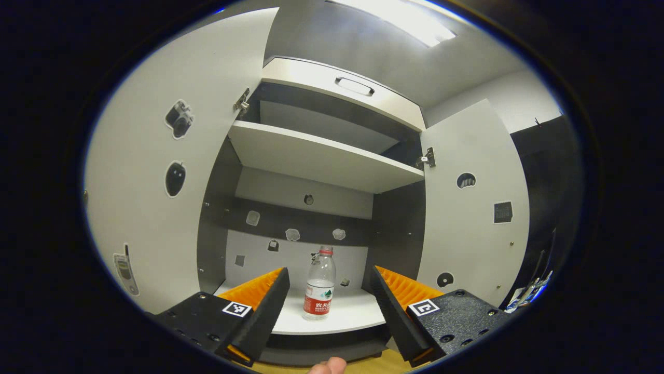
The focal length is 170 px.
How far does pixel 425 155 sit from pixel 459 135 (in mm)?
122

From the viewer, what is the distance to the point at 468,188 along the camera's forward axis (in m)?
0.258

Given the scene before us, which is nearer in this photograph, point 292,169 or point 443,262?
point 443,262

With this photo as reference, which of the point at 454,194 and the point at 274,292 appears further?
the point at 454,194

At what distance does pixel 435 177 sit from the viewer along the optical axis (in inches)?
14.01

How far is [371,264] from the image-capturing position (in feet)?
1.731

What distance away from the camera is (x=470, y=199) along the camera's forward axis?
0.815ft

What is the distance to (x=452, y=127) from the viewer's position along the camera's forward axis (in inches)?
12.22

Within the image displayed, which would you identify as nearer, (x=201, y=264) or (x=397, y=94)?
(x=201, y=264)

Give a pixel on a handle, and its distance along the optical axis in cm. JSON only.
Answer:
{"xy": [353, 85], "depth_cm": 37.5}

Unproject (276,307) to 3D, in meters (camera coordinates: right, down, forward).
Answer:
(-0.041, 0.101, 0.090)

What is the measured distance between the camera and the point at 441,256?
278 mm

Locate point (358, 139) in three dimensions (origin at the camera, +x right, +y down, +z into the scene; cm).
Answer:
(9.5, -19.5, 53.8)

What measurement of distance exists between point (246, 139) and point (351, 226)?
0.452 m

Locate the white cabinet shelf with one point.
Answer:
(342, 317)

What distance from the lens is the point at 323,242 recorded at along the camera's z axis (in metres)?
0.524

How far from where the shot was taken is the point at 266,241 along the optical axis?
0.462m

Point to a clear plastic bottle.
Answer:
[319,283]

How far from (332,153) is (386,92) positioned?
326 millimetres

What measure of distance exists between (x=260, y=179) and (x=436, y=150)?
52.6 cm
